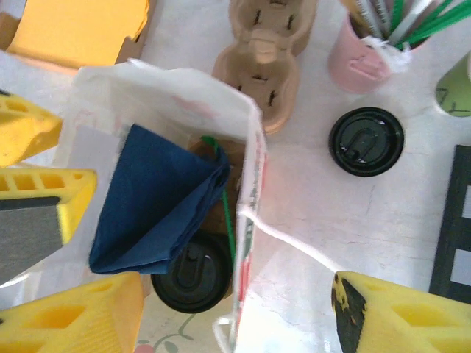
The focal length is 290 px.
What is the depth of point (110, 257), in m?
0.230
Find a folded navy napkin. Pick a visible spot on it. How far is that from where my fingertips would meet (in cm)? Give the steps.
Where the fingertips would meet: at (236, 286), depth ~ 9.3 cm
Folded navy napkin: at (158, 198), depth ~ 27.9 cm
Ahead = object depth - fingertip depth = 27.9 - 9.3 = 18.6 cm
Right of the fingertips ~ -7.2 cm
Down from the fingertips ~ -1.4 cm
Straight-line distance = sqrt(ahead**2 + right**2 + down**2) = sqrt(18.6**2 + (-7.2)**2 + (-1.4)**2) = 20.0 cm
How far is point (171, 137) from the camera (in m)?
0.339
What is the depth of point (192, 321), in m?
0.309
